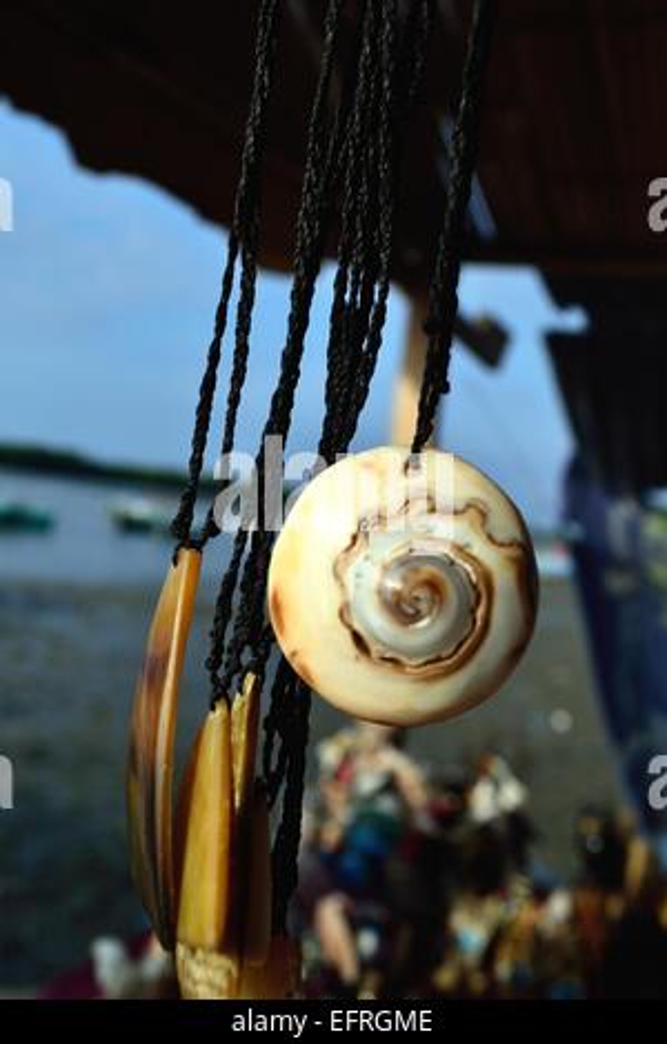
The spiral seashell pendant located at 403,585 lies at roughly 28 cm from the camera.
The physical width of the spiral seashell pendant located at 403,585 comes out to 4 cm.
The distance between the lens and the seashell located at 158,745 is 30 cm.
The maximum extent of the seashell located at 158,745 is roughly 6 cm.
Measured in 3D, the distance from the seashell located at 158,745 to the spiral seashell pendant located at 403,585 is 5 cm.
